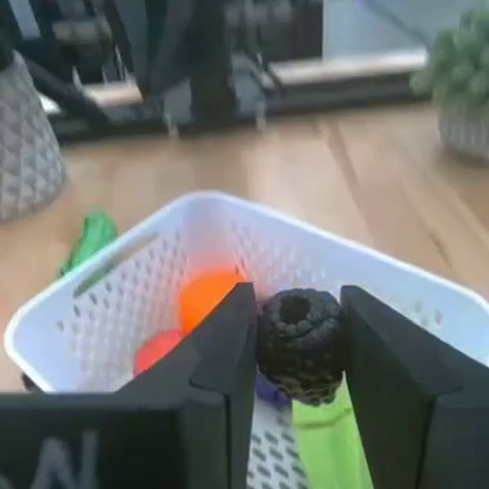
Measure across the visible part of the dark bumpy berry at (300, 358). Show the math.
Actual size ≈ 2.4 cm
Endpoints: (300, 290), (300, 401)
Size in pixels = 401 − 290 = 111 px
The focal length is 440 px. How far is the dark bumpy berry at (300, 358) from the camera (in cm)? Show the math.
Distance = focal length × actual size ÷ size in pixels = 440 × 2.4 ÷ 111 = 9.5 cm
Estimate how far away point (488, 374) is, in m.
0.066
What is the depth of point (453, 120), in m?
0.428
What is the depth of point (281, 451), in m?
0.235
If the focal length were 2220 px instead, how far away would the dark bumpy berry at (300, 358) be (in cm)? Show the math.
Distance = focal length × actual size ÷ size in pixels = 2220 × 2.4 ÷ 111 = 48.0 cm
